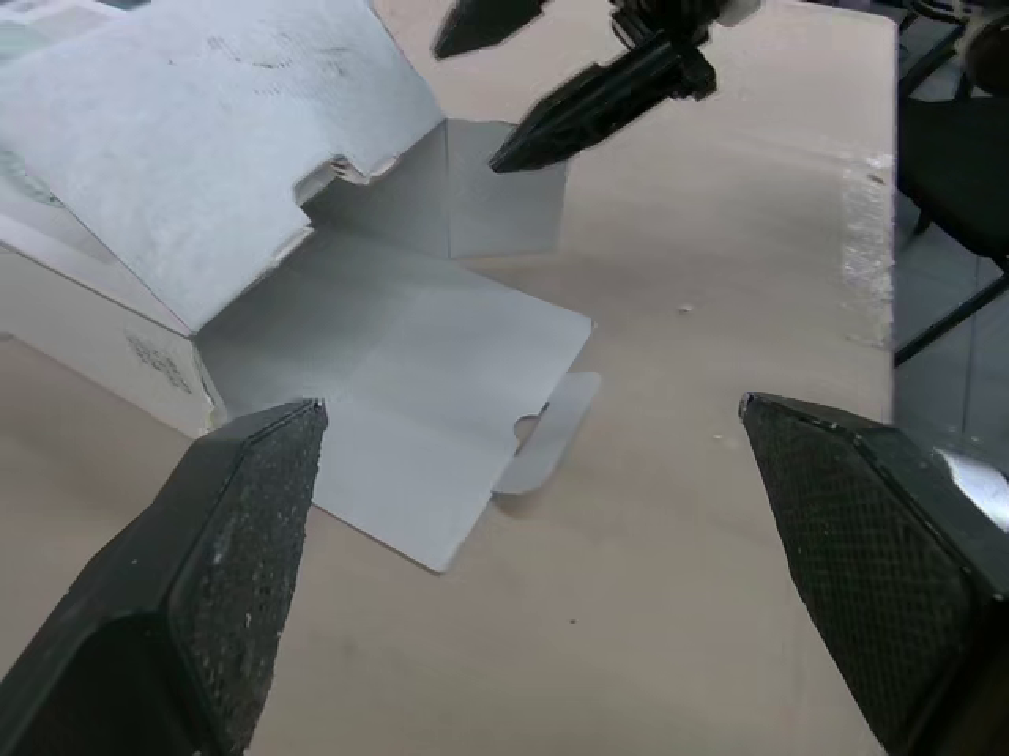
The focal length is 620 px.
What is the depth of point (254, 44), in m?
0.211
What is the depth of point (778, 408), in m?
0.091
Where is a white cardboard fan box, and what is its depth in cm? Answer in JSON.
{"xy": [278, 189], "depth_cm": 20.9}
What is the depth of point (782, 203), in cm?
37.1
